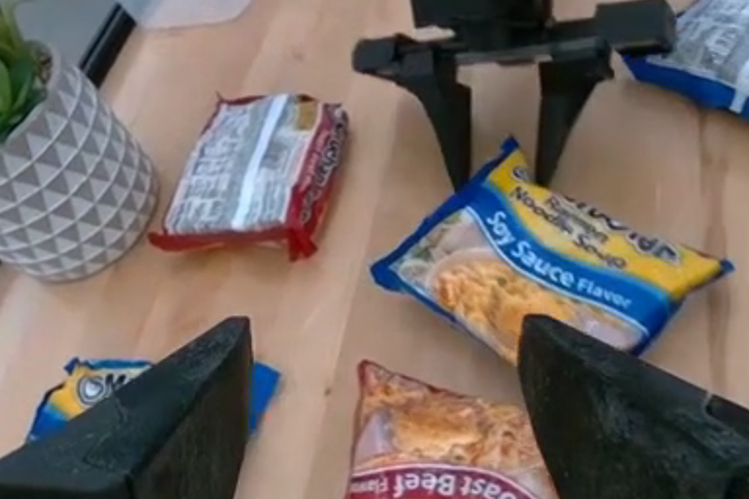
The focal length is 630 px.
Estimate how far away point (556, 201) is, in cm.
32.8
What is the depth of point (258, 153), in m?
0.42
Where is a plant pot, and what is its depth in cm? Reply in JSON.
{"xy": [49, 201], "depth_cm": 39.5}
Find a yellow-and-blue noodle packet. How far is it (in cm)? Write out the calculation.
Location: (517, 252)
Edge pixels: (439, 209), (658, 334)
Size in pixels = sqrt((658 - 439)**2 + (334 - 209)**2) = 252 px
Actual size ~ 12.6 cm
Depth = focal length * actual size / size in pixels = 630 * 12.6 / 252 = 31.5 cm
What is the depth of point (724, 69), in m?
0.35
